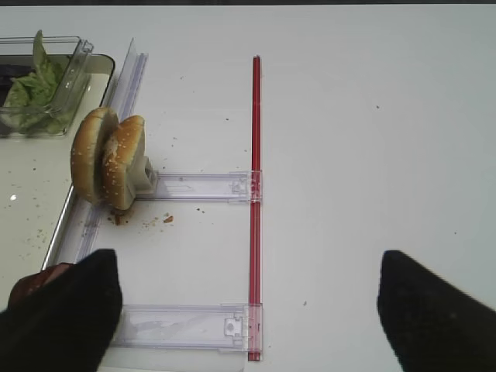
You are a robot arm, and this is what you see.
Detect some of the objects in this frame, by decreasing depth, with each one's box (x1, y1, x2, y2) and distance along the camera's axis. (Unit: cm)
1. green lettuce: [2, 30, 64, 133], 47.4 cm
2. clear plastic container: [0, 36, 93, 137], 44.6 cm
3. metal tray: [0, 55, 115, 293], 41.2 cm
4. red rod: [248, 56, 261, 361], 34.4 cm
5. sesame burger bun: [102, 115, 147, 211], 33.2 cm
6. sesame burger bun: [71, 107, 119, 205], 32.0 cm

